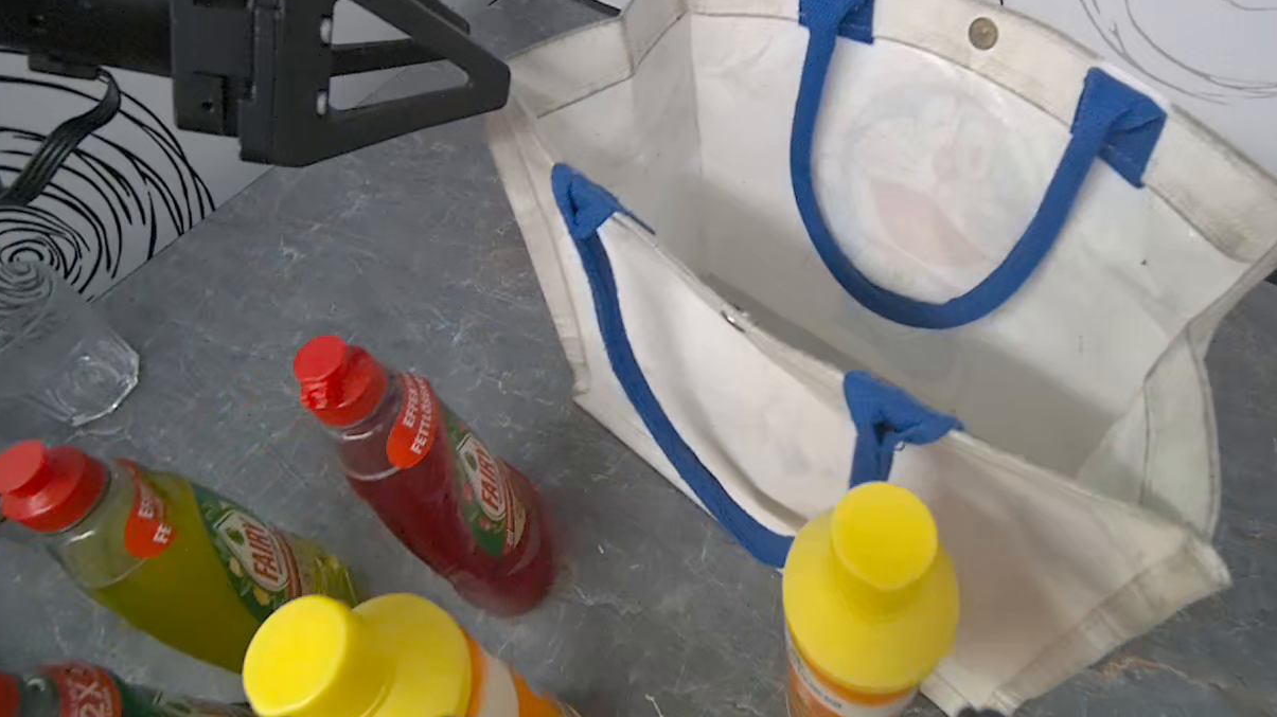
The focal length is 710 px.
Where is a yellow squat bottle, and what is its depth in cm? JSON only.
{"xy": [873, 597], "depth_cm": 18.4}
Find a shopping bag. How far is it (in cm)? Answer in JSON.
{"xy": [894, 253], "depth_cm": 43.0}
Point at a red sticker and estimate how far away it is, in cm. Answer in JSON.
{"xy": [89, 695], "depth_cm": 26.2}
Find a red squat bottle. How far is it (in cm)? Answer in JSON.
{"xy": [463, 509], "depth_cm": 34.2}
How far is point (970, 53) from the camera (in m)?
0.331
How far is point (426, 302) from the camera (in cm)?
56.4
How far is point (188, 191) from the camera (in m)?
0.685
